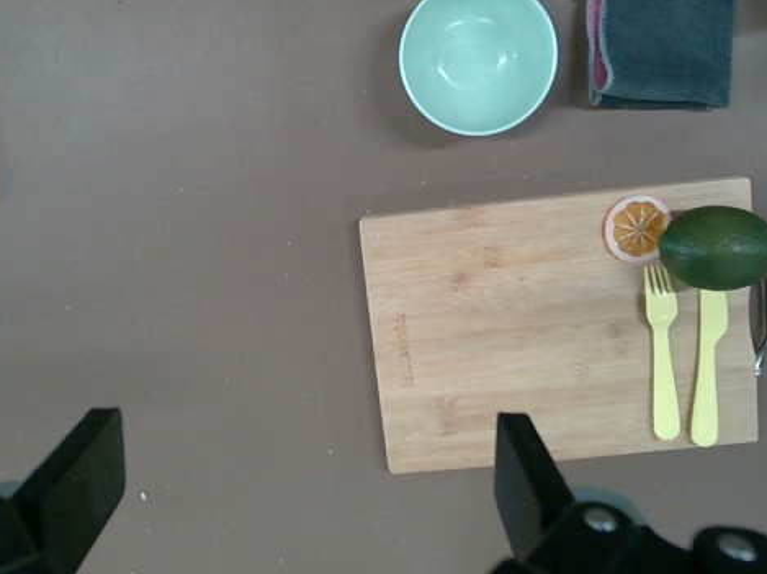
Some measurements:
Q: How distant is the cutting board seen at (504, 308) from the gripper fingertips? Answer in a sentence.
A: Measured at the fingertips, my distance to the cutting board is 409 millimeters.
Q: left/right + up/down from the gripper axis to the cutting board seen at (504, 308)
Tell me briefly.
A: Move the gripper 141 millimeters right and 80 millimeters down.
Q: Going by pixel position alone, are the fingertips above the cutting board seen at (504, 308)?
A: No.
